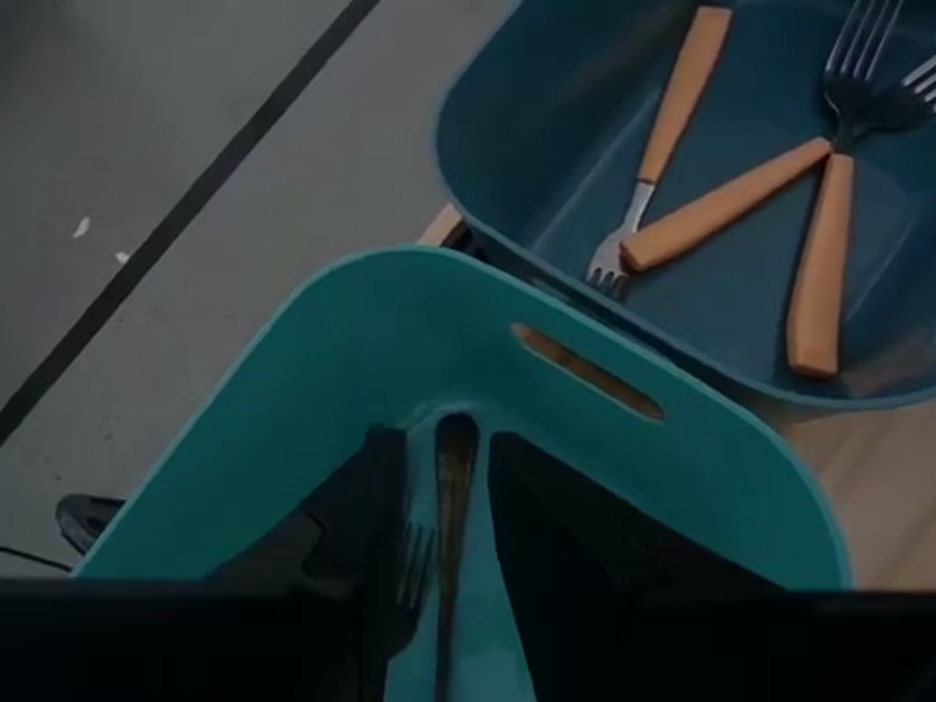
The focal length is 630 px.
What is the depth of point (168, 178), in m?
1.58
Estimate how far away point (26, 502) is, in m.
1.37
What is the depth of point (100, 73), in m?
1.79
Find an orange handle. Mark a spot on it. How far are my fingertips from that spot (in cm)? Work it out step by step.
Where the fingertips would meet: at (458, 468), depth ≈ 11.0 cm
Orange handle: at (697, 221), depth ≈ 30.3 cm
Forward = object depth - fingertip depth = 30.3 - 11.0 = 19.3 cm
Right of the fingertips ≈ 13.3 cm
Down from the fingertips ≈ -8.5 cm
Distance = √(forward² + right² + down²) = √(19.3² + 13.3² + (-8.5)²) = 24.9 cm
